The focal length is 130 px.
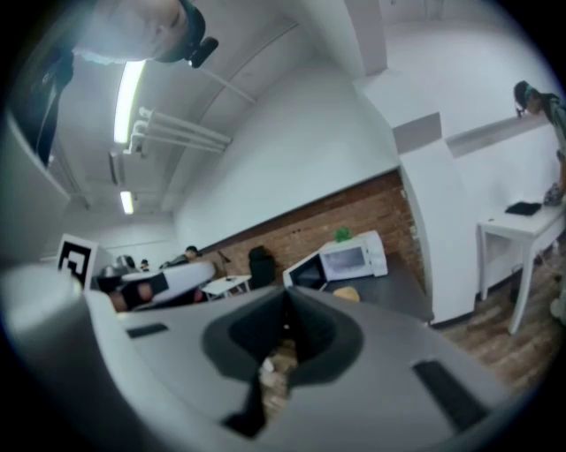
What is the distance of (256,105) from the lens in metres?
1.459

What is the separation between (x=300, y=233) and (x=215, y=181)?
170.6cm

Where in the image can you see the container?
[346, 292]

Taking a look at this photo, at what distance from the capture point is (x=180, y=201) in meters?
3.295

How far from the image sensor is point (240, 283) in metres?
1.735

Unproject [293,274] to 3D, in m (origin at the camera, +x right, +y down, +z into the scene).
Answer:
(0.041, 0.280, 0.691)

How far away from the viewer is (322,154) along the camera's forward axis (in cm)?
107.3

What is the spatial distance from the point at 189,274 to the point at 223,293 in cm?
170.5

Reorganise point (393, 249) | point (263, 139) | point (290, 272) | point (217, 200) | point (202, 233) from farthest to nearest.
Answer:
point (202, 233)
point (217, 200)
point (263, 139)
point (393, 249)
point (290, 272)

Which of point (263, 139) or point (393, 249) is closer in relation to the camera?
point (393, 249)

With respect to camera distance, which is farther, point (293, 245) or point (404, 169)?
point (293, 245)

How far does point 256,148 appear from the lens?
4.868 feet

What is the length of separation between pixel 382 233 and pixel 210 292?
2055 millimetres

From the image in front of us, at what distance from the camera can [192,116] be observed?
1.463 meters

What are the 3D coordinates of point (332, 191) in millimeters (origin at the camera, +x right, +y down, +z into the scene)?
(394, -261, 1058)

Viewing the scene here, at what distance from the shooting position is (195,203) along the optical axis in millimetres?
2640

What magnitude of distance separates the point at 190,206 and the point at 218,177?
1.489 metres

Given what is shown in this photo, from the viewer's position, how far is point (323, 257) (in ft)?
3.030
